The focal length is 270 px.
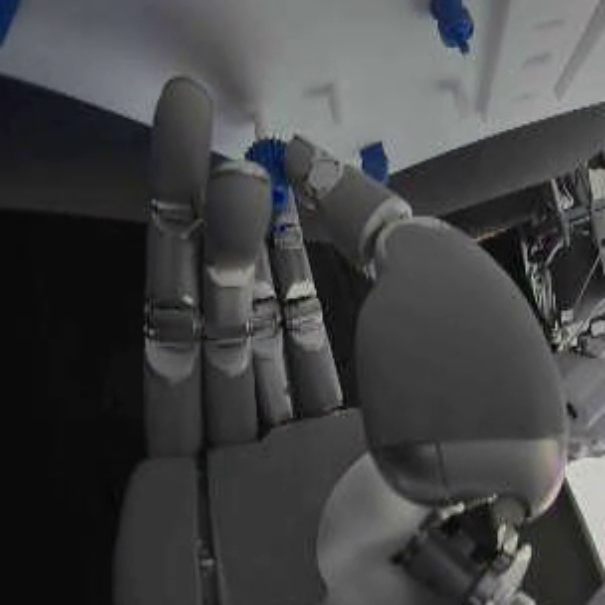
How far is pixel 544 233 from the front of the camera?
0.97 meters

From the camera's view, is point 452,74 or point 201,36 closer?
point 201,36

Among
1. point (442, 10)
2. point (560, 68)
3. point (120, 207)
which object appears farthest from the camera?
point (120, 207)

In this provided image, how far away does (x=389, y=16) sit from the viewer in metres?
0.07

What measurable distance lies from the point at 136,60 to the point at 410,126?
0.546ft

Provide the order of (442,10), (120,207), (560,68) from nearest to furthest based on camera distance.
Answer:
(442,10) → (560,68) → (120,207)

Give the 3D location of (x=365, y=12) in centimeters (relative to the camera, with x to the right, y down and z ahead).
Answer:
(2.1, -8.6, 7.3)

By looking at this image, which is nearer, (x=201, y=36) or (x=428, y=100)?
(x=201, y=36)

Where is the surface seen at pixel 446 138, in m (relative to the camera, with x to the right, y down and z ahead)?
(0.117, -0.107, 0.181)

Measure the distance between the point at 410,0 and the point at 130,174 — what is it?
17.7 cm

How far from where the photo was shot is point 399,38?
85 millimetres

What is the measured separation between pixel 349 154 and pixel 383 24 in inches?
4.29

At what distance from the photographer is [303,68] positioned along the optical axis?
99 mm

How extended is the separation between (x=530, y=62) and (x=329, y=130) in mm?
126

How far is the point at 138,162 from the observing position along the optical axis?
142 mm

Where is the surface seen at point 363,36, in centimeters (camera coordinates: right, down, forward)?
(2.2, -8.6, 8.5)

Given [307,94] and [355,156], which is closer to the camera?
[307,94]

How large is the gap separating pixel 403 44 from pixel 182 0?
0.296 ft

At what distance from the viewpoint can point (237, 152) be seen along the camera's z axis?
152 mm

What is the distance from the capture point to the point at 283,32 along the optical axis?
0.08 metres

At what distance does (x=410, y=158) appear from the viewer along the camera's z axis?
21.1 cm

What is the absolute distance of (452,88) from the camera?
4.72 inches

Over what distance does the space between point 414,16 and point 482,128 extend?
0.14 m
